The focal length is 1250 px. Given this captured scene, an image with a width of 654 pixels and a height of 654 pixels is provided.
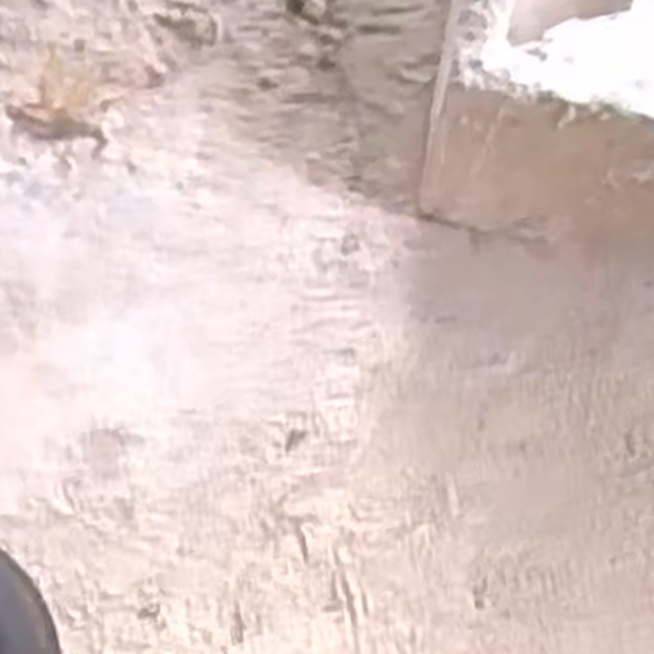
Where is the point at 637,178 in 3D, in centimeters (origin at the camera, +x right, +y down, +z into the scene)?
(13.9, -6.6, 57.6)

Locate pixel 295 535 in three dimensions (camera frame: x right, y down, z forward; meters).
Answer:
(-0.014, 0.093, 0.549)

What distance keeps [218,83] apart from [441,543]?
26.6cm

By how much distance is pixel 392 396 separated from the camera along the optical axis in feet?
1.91

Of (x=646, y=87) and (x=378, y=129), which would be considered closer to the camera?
(x=646, y=87)

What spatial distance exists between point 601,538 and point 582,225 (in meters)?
0.15

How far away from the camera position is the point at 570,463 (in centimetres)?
57.3

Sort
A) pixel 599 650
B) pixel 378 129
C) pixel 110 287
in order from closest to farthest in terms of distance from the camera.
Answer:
1. pixel 599 650
2. pixel 110 287
3. pixel 378 129

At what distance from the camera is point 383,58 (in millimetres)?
680

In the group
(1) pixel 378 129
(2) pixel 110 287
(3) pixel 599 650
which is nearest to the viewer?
(3) pixel 599 650

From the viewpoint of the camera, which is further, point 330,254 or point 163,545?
point 330,254

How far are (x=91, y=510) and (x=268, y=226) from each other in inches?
6.50

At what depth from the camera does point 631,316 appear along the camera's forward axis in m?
0.61

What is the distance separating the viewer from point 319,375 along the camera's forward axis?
22.89 inches

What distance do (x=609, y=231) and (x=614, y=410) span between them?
87 mm

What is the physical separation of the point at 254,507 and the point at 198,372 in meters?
0.07

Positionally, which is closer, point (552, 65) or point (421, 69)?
point (552, 65)

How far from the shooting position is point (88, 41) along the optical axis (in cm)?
66.5

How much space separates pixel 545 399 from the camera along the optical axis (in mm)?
586

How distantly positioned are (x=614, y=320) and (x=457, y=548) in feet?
0.46

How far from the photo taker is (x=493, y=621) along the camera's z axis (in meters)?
0.54

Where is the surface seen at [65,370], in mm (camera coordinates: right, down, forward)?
(-120, 20, 570)

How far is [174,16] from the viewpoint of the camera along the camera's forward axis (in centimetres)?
67.6
